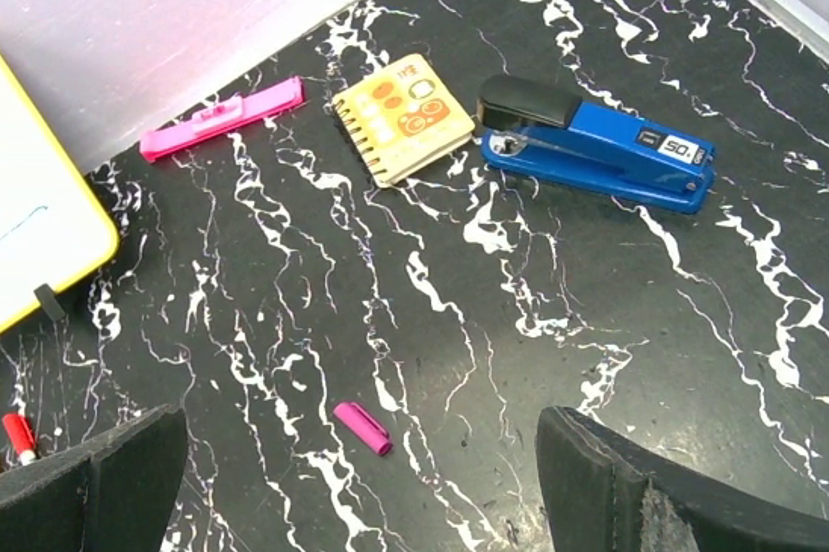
### If the image were flipped top-to-bottom, would the magenta pen cap @ column 350, row 413 lie to the left or right of the blue stapler?
Left.

### Suppose an object were set at the exact midpoint of the blue stapler and the magenta pen cap @ column 350, row 413. Would it show up left of the blue stapler in the image?
Yes.

### Starting a slow downward pan at the top of the picture, which would a viewer see before the other: the magenta pen cap @ column 350, row 413 or the blue stapler?
The blue stapler.

